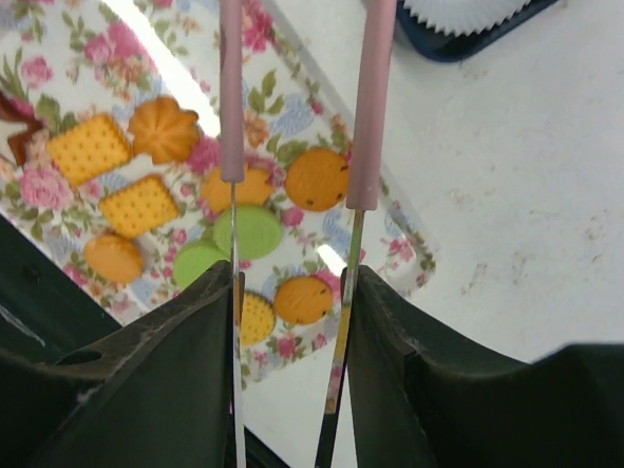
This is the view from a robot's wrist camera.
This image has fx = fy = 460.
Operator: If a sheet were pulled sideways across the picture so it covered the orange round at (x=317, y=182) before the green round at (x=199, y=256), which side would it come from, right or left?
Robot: Right.
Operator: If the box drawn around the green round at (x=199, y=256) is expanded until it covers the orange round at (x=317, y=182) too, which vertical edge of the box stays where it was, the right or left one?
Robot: Left.
